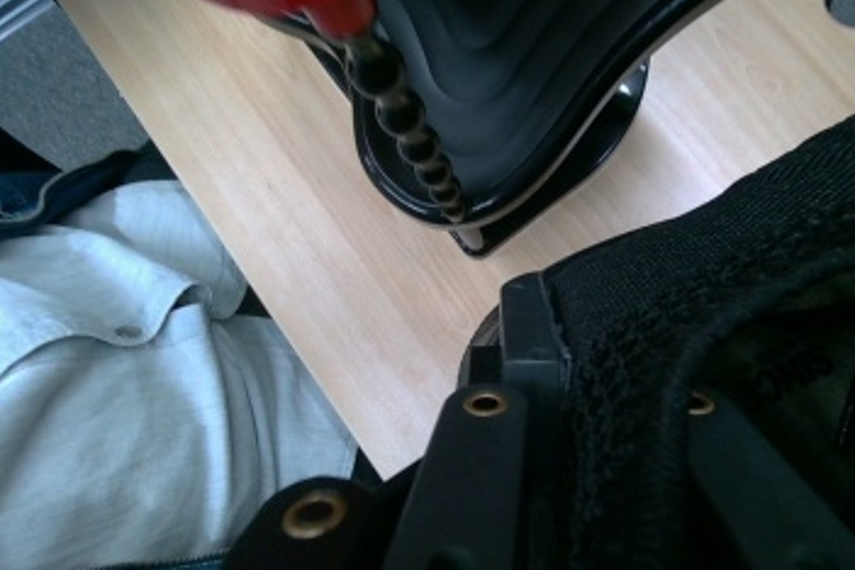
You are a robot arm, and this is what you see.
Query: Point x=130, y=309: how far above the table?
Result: Its height is 0.0 centimetres.
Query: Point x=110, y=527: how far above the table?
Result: Its height is 4.0 centimetres.
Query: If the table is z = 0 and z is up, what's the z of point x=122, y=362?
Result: It's 2.1 centimetres up.
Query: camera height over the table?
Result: The camera is at 39.8 centimetres.
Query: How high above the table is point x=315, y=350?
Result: Its height is 0.0 centimetres.
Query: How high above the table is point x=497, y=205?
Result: Its height is 11.3 centimetres.
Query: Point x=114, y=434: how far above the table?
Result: It's 3.2 centimetres up.
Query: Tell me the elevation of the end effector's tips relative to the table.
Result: The tips are 28.5 centimetres up.
